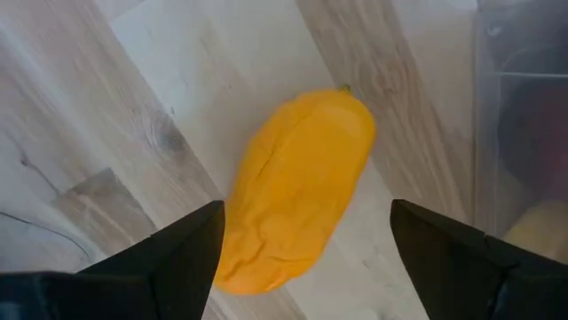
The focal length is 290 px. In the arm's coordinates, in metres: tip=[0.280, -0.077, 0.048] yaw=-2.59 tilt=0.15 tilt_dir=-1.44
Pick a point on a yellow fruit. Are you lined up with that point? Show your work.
Yellow fruit: pixel (308, 150)
Spot straight below the gripper: (305, 193)
Offset right in the image ≈ 0.002 m
Offset up in the image ≈ 0.020 m
Image right, in the arm's axes = (cos(yaw), sin(yaw)) = (cos(-2.59), sin(-2.59)) = (-0.852, -0.524)
Image up, in the arm's axes = (-sin(yaw), cos(yaw)) = (0.524, -0.852)
Move = offset right · image right + offset up · image up = 0.002 · (-0.852, -0.524) + 0.020 · (0.524, -0.852) = (0.009, -0.018) m
New position = tip + move = (0.280, -0.077) + (0.009, -0.018) = (0.289, -0.095) m
Length of the move = √(0.009² + (-0.018)²) = 0.02012 m
Lined up (within 0.02 m)? 0.02012 ≥ 0.02, so no
